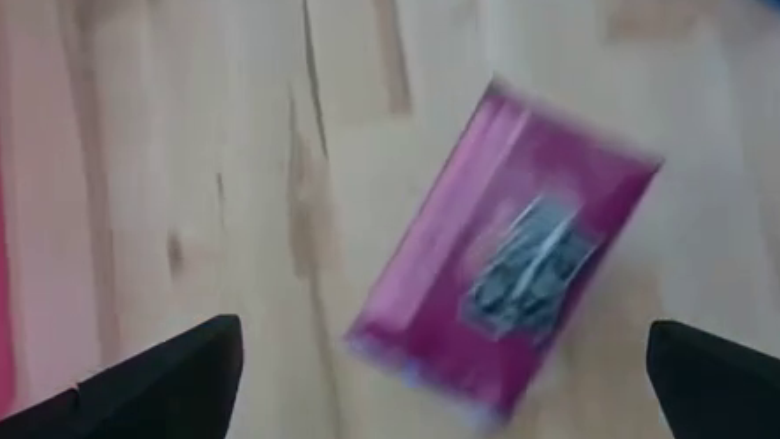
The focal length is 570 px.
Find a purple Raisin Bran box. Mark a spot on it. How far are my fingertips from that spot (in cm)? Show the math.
Where the fingertips would meet: pixel (448, 341), depth ≈ 11.0 cm
Purple Raisin Bran box: pixel (534, 198), depth ≈ 12.4 cm
Forward = object depth - fingertip depth = 12.4 - 11.0 = 1.4 cm
Right of the fingertips ≈ 2.0 cm
Down from the fingertips ≈ -2.8 cm
Distance = sqrt(forward^2 + right^2 + down^2) = sqrt(1.4^2 + 2.0^2 + (-2.8)^2) = 3.7 cm
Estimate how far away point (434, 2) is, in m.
0.263
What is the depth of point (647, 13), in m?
0.242
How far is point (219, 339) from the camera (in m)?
0.095
